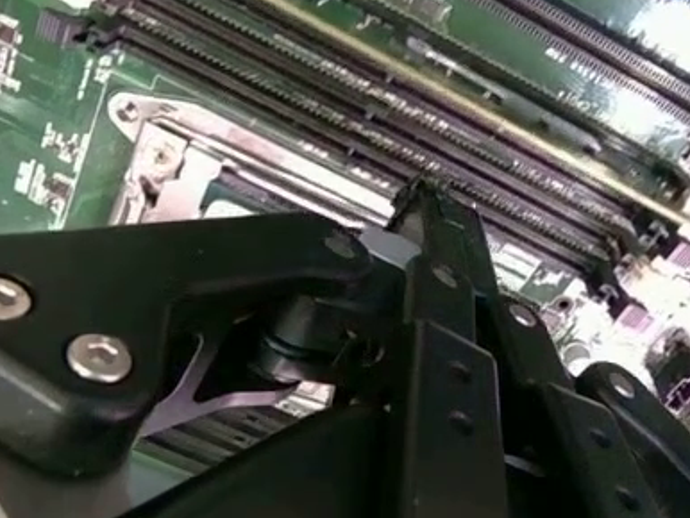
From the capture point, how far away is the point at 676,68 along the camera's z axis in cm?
16.0

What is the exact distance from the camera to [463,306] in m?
0.12

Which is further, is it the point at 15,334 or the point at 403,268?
the point at 403,268

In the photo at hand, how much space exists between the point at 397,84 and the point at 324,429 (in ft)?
0.34

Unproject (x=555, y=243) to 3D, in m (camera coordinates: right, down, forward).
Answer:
(0.055, -0.004, 0.182)

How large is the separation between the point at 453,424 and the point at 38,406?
0.04m

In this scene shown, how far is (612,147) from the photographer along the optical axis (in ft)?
0.53

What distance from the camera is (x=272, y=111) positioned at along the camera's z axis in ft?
0.57

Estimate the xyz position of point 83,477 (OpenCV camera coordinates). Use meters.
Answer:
(-0.027, 0.023, 0.075)

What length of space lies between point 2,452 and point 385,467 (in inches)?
1.57

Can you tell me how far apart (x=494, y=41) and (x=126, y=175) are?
0.327 ft

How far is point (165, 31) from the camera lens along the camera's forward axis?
0.557 feet

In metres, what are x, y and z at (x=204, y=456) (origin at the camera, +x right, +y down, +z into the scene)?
(-0.047, 0.066, 0.240)

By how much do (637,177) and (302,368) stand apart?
8.9cm

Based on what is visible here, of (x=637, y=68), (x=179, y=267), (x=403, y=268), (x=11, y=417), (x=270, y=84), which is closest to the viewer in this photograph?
(x=11, y=417)

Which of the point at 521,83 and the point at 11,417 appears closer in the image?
the point at 11,417

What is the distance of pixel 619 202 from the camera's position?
0.17 meters

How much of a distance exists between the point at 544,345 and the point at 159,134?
10.9cm

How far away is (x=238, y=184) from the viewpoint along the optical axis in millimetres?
184

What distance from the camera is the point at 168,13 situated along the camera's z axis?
0.16 meters

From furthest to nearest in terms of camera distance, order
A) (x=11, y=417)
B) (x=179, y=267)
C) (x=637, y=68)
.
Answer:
(x=637, y=68)
(x=179, y=267)
(x=11, y=417)

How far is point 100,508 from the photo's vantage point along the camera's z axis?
73 mm

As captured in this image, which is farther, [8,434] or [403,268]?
[403,268]
